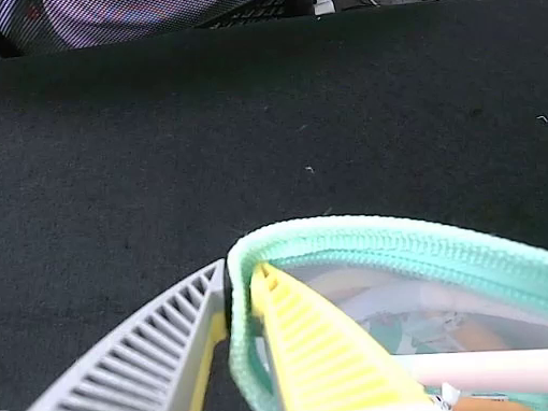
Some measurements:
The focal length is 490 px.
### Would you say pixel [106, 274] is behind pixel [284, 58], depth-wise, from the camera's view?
nope

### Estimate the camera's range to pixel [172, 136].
Roughly 33.5 cm.

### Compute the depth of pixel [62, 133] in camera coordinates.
Roughly 34.2 cm from the viewpoint.

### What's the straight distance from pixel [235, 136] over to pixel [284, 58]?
Roughly 7.1 cm.

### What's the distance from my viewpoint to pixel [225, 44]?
About 36.1 cm from the camera.

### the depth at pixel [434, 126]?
It's about 32.2 cm away.

